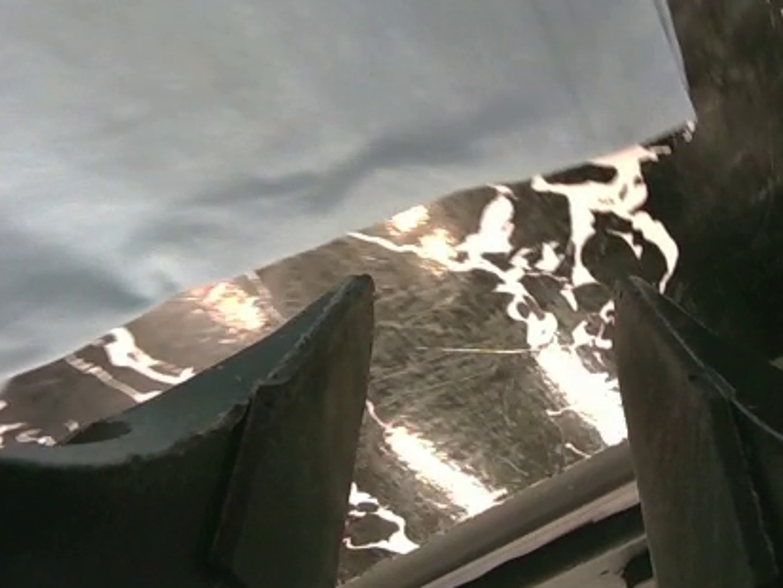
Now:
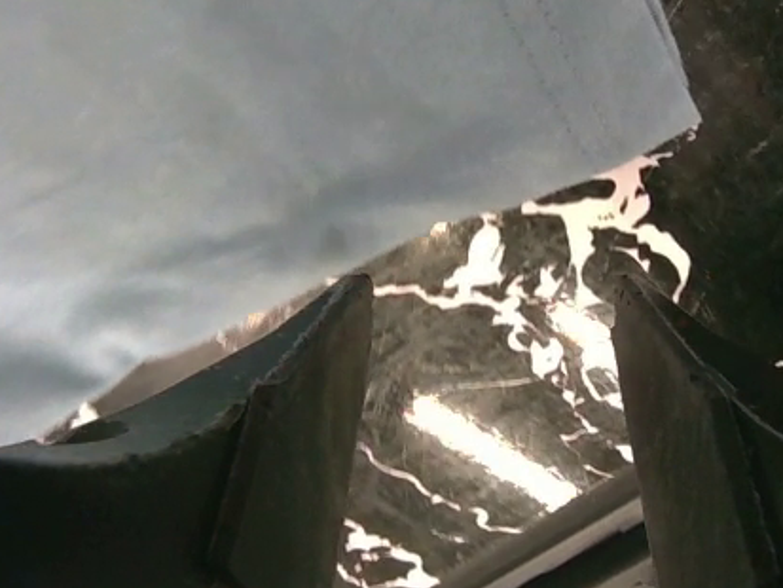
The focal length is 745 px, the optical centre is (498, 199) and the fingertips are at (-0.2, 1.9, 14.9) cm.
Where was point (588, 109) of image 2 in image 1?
[600, 97]
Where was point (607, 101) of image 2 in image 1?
[617, 92]
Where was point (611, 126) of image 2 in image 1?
[618, 115]
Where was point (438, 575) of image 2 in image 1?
[419, 541]
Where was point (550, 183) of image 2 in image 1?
[561, 161]
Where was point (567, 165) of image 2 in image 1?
[578, 146]
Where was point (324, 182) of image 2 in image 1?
[365, 140]
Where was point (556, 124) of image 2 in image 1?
[571, 108]
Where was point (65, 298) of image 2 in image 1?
[126, 222]
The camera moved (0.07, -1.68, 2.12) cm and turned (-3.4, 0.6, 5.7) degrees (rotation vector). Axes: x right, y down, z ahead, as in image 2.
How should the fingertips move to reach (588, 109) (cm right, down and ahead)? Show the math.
Match in image 1: (600, 97)
Lens distortion: small
With the camera's turn undone = (600, 97) rotated by (3.4, -0.6, -5.7) degrees = (580, 42)
Shift in y = 42 - 109 = -67 px
Pixels from centre = 42 - 199 = -157 px
Depth = (focal length * move down - pixels from centre * move ahead) / shift = (745 * (-1.68) - (-157) * 2.12) / (-67) = (-1251.6 - (-332.84)) / (-67) = -918.76 / (-67) = 13.7 cm
Right of the camera = (x - centre x) * depth / focal length = (588 - 498) * 13.7 / 745 = 1.7 cm
Down from the camera = (y - centre y) * depth / focal length = (109 - 199) * 13.7 / 745 = -1.7 cm
Offset = (right, down, depth) - fingertips = (1.7, -1.7, 13.7) - (-0.2, 1.9, 14.9) = (1.9, -3.6, -1.2) cm
Is that point where the fingertips would close? no
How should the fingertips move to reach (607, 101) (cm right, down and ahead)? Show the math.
Match in image 1: (617, 92)
Lens distortion: small
With the camera's turn undone = (617, 92) rotated by (3.4, -0.6, -5.7) degrees = (597, 36)
Shift in y = 36 - 101 = -65 px
Pixels from centre = 36 - 199 = -163 px
Depth = (focal length * move down - pixels from centre * move ahead) / shift = (745 * (-1.68) - (-163) * 2.12) / (-65) = (-1251.6 - (-345.56)) / (-65) = -906.04 / (-65) = 13.9 cm
Right of the camera = (x - centre x) * depth / focal length = (607 - 498) * 13.9 / 745 = 2.0 cm
Down from the camera = (y - centre y) * depth / focal length = (101 - 199) * 13.9 / 745 = -1.8 cm
Offset = (right, down, depth) - fingertips = (2.0, -1.8, 13.9) - (-0.2, 1.9, 14.9) = (2.2, -3.7, -1.0) cm
Is that point where the fingertips would close? no
